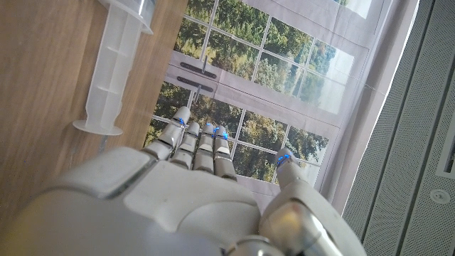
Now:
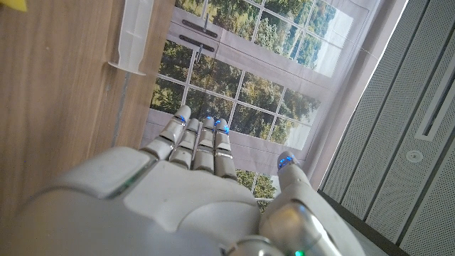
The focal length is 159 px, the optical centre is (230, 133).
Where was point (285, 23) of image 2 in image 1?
[285, 63]
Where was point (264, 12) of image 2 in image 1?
[263, 53]
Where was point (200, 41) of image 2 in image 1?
[198, 82]
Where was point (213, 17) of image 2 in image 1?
[212, 59]
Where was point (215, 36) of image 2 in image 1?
[214, 77]
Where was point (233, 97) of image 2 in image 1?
[233, 136]
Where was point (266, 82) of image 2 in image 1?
[268, 121]
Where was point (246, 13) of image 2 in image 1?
[245, 55]
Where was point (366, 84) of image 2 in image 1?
[376, 120]
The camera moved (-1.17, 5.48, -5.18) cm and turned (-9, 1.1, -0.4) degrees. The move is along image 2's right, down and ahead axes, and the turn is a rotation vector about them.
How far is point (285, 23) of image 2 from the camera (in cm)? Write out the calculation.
In image 1: (285, 63)
Lens distortion: small, but non-square pixels can throw off triangulation
Estimated depth ≈ 62.1 cm
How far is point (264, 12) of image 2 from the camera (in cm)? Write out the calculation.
In image 1: (263, 53)
Lens distortion: small, but non-square pixels can throw off triangulation
Estimated depth ≈ 59.6 cm
